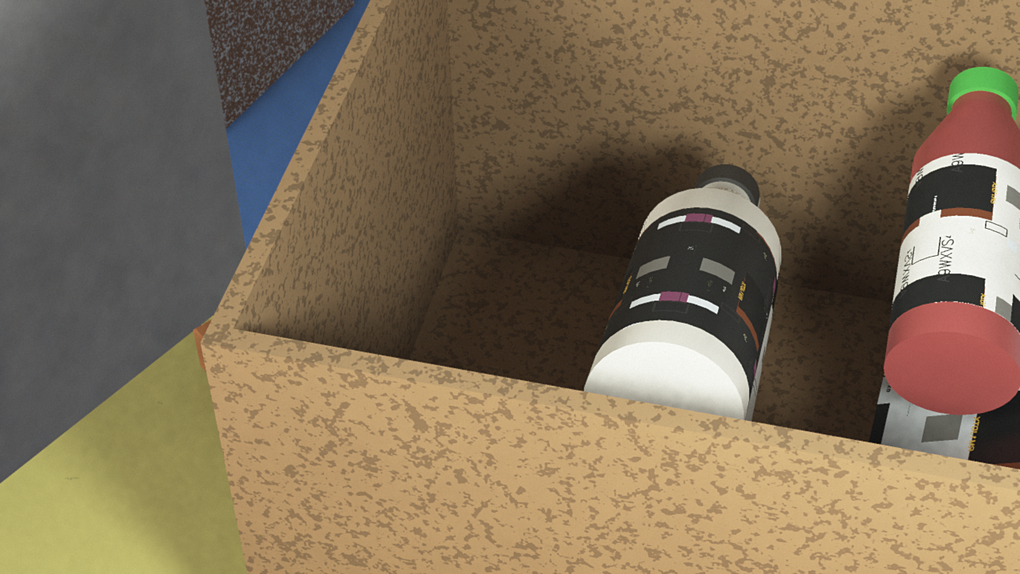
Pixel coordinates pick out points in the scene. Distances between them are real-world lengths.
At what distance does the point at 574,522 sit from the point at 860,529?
105mm

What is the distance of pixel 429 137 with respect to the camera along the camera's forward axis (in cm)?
89.7

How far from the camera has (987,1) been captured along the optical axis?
0.811m

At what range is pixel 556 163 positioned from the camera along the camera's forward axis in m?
0.945

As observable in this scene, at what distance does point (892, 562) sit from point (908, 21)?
0.959 feet

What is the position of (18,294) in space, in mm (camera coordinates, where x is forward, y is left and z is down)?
(1293, 351, 5)

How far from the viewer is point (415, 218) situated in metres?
0.896

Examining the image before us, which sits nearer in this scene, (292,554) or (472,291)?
(292,554)

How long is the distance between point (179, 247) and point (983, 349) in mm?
889

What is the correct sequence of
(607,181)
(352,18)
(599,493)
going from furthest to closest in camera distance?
(352,18) > (607,181) > (599,493)

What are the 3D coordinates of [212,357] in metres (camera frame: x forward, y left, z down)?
(0.653, 0.107, 0.025)

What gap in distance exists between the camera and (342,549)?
0.720 meters

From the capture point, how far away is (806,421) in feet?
2.952

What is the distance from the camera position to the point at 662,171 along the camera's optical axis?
0.930m

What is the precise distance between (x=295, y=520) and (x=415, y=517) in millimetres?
53

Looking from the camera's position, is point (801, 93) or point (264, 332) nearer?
point (264, 332)

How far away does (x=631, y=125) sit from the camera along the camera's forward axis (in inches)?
35.96
